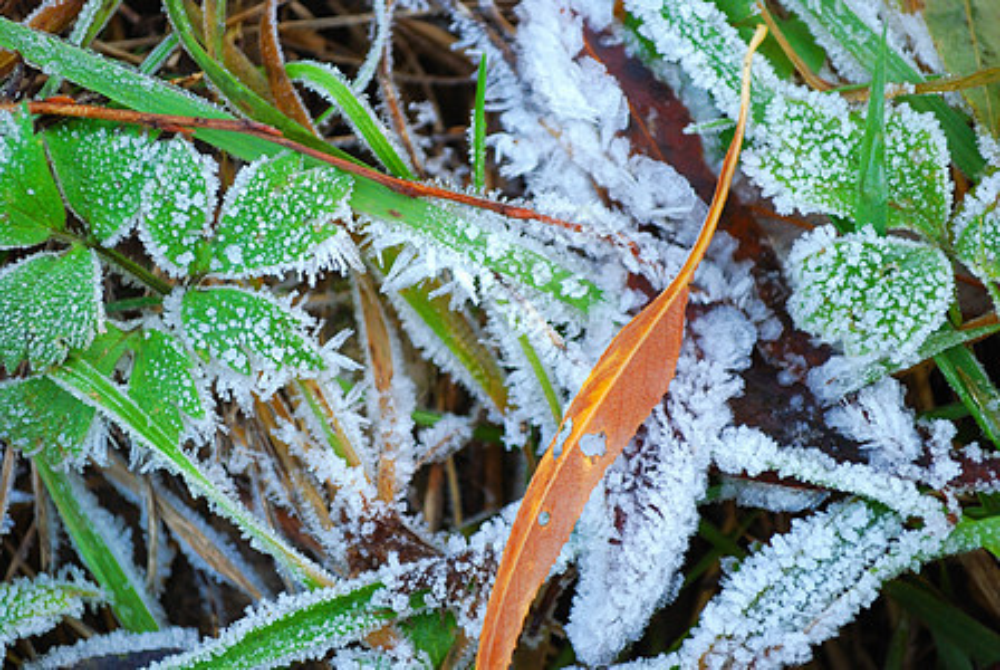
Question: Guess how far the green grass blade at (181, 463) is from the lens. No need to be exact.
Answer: I'd say 0.14 metres.

